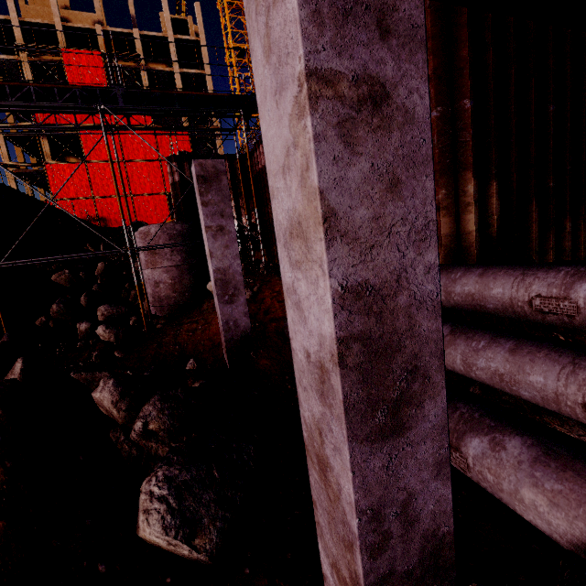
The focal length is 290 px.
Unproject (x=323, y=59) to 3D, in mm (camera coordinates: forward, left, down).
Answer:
(1109, -116, -882)

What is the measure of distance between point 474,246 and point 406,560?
4.64m

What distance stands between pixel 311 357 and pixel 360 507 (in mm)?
723

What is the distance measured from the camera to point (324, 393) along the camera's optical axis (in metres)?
1.45

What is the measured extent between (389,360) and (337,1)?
1.46 meters

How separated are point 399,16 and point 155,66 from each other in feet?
175

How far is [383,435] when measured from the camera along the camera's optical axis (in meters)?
1.39

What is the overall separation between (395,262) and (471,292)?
10.5 feet

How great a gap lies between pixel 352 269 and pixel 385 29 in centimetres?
98

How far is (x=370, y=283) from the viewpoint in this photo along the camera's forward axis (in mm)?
1279

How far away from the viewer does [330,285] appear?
121cm

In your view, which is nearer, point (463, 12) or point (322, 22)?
point (322, 22)

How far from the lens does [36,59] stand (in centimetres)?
3316

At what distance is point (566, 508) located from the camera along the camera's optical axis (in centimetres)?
178

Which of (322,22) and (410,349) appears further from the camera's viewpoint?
(410,349)

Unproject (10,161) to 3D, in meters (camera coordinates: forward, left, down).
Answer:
(33.19, 31.99, -14.88)

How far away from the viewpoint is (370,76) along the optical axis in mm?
1185

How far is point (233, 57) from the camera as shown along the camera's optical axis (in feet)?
92.5

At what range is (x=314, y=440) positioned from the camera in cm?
173

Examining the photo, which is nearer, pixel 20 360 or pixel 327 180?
pixel 327 180

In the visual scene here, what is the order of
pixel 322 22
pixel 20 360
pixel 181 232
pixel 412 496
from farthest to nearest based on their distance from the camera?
pixel 181 232
pixel 20 360
pixel 412 496
pixel 322 22

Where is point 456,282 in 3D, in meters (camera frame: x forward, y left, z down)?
(4.08, -2.28, -0.15)

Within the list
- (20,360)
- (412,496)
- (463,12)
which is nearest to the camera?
(412,496)
